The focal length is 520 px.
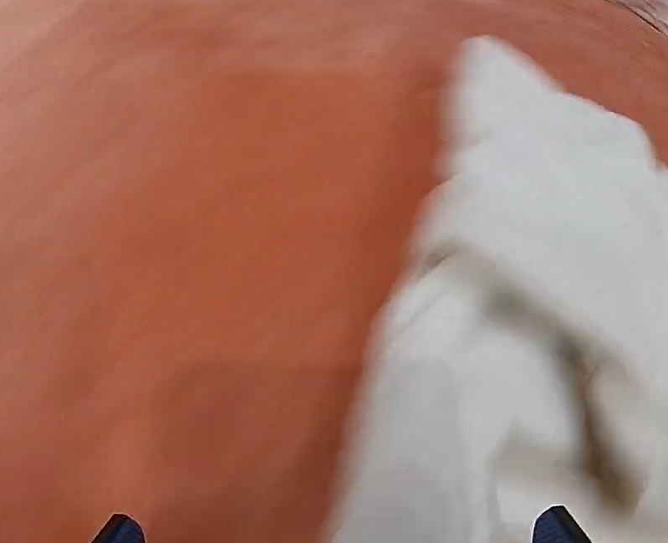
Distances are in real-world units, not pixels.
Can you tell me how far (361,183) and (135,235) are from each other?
0.105 m

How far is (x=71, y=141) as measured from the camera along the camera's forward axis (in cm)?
20.5

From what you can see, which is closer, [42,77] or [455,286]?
[455,286]

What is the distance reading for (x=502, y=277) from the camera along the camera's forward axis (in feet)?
0.618

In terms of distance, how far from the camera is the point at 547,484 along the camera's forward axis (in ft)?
0.494

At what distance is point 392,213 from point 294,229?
0.049 metres

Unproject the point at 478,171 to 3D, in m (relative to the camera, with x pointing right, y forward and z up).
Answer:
(0.063, 0.219, 0.045)

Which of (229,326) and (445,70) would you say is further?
(445,70)

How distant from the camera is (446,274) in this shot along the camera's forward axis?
0.186 meters

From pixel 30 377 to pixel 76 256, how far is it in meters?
0.049

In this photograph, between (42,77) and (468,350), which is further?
(42,77)

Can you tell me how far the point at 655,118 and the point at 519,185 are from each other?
406 mm

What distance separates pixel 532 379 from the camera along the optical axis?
0.570 feet

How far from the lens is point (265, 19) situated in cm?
31.8

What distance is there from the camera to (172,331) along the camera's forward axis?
0.165m

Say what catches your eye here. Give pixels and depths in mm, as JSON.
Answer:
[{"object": "orange bedspread", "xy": [43, 260], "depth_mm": 167}]

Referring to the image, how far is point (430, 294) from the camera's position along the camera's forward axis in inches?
7.13

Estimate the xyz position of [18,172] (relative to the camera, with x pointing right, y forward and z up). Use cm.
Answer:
(-13.1, 18.7, 4.8)
